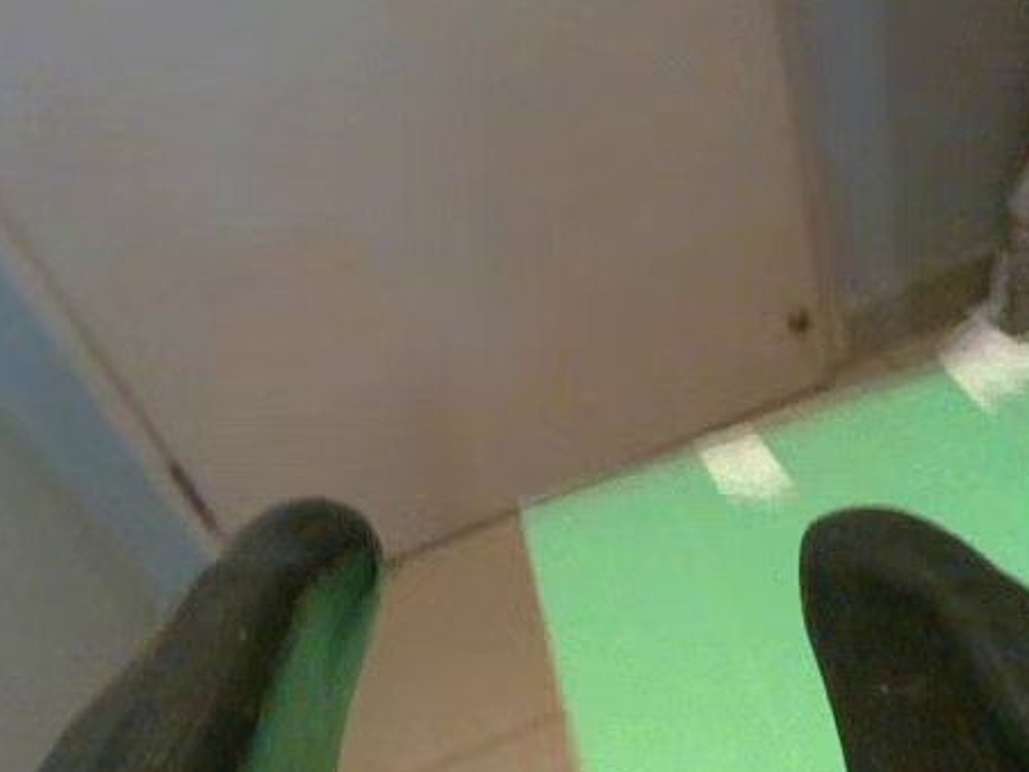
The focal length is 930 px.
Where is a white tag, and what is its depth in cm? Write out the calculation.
Position in the image: (743, 467)
Endpoints: (718, 485), (770, 451)
Span in the image = √((770 - 718)² + (485 - 451)²) = 62 px
True span ≈ 3.4 cm
Depth = focal length · true span / span in the image = 930 · 3.4 / 62 = 51.0 cm
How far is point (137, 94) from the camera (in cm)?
88.1
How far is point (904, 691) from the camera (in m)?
0.077
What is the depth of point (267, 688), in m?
0.067
